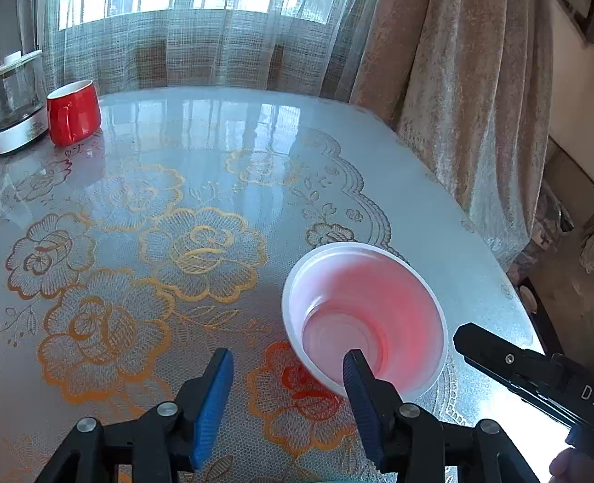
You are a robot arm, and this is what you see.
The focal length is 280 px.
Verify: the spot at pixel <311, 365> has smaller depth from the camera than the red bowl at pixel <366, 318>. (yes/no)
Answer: yes
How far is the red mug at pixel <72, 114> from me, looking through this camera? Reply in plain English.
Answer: From the lens, the red mug at pixel <72, 114> is about 10.9 inches away.
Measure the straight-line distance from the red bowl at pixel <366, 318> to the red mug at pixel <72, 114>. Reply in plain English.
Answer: From the red bowl at pixel <366, 318> to the red mug at pixel <72, 114> it is 17.9 inches.
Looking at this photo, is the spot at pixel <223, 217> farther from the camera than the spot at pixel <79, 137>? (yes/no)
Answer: no
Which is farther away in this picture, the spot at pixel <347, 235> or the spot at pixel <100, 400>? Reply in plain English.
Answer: As for the spot at pixel <347, 235> and the spot at pixel <100, 400>, the farther away is the spot at pixel <347, 235>.
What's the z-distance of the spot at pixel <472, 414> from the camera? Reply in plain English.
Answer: The distance between the lens and the spot at pixel <472, 414> is 7.1 inches.
